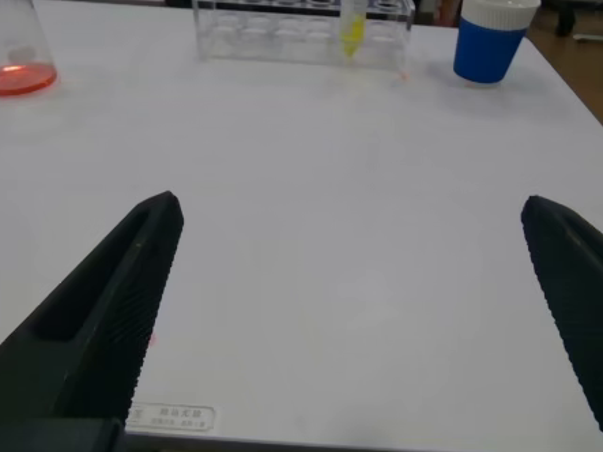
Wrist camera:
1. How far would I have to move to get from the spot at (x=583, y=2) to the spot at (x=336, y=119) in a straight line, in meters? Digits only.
3.609
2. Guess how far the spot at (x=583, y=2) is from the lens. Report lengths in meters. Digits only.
3.052
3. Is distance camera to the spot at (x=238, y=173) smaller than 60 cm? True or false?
true
